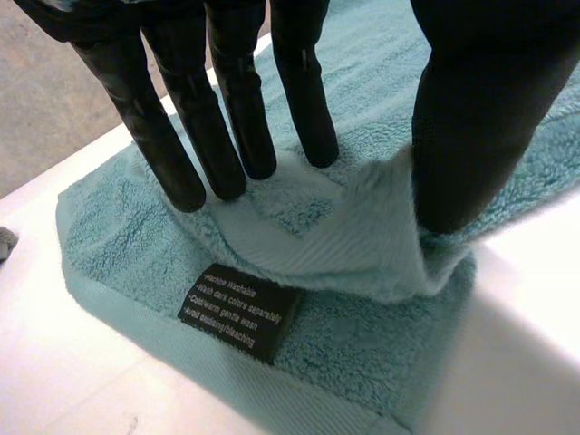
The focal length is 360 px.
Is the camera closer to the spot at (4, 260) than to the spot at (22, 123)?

yes

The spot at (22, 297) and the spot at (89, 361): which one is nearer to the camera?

the spot at (89, 361)

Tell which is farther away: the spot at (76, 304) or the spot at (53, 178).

the spot at (53, 178)

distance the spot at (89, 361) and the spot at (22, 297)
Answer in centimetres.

12.0 centimetres

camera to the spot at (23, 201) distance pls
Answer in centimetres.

47.7 centimetres

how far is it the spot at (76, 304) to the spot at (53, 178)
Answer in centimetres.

38.2 centimetres

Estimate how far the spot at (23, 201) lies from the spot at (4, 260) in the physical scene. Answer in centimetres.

21.0 centimetres

